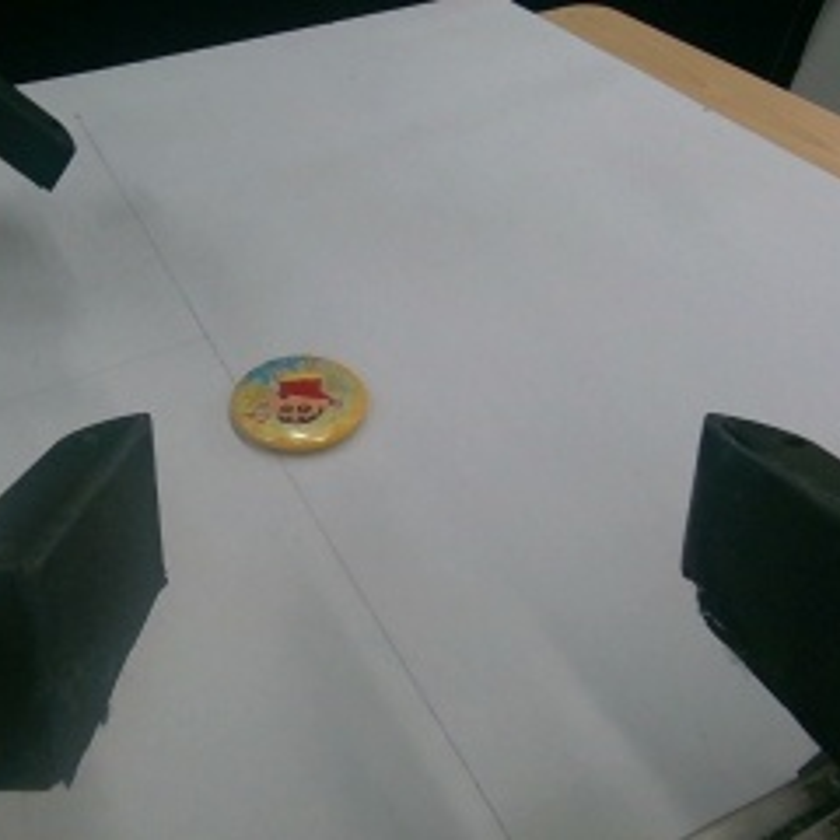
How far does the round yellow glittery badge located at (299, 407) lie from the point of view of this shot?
Roughly 24.2 centimetres.
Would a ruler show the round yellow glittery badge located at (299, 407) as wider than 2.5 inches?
no
